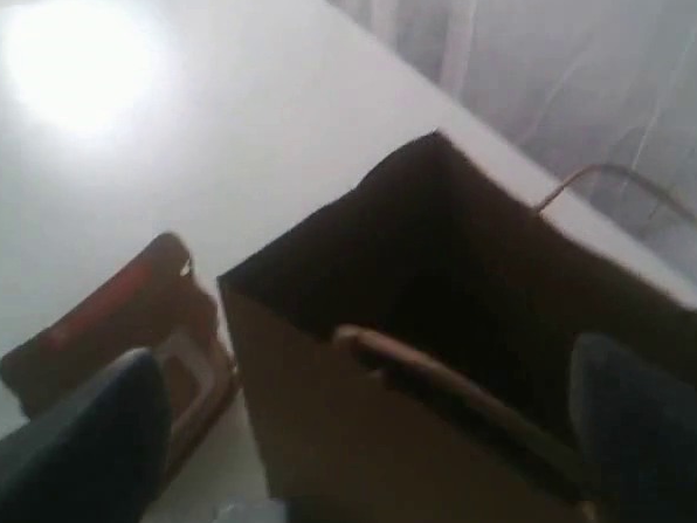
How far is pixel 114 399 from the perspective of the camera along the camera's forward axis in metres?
0.100

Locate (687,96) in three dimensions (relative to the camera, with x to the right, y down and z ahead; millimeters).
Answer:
(372, -181, 626)

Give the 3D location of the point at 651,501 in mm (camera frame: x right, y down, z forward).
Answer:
(48, 38, 93)

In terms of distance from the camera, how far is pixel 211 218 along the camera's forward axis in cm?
62.1

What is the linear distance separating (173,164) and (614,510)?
64.4cm

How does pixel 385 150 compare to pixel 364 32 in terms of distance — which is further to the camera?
pixel 364 32

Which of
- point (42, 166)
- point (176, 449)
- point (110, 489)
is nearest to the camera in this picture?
point (110, 489)

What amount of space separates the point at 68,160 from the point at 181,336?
0.392 metres

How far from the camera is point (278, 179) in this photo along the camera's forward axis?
0.670m

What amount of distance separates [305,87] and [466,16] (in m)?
0.297

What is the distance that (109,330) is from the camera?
33.9 centimetres

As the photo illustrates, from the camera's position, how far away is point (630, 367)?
0.326ft

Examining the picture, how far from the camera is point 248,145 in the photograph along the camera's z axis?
2.332ft

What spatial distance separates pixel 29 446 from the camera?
8.5 cm

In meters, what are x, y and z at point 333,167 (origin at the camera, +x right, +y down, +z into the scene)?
(-0.018, -0.113, 0.691)

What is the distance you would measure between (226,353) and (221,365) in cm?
1.4

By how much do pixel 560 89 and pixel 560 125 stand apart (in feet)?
0.170

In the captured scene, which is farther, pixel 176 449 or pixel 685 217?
pixel 685 217

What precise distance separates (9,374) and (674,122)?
68.3 cm

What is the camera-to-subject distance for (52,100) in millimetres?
753

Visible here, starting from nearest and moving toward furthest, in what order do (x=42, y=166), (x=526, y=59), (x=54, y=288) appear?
(x=54, y=288) → (x=42, y=166) → (x=526, y=59)

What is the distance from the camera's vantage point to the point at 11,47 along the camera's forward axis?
2.749 feet
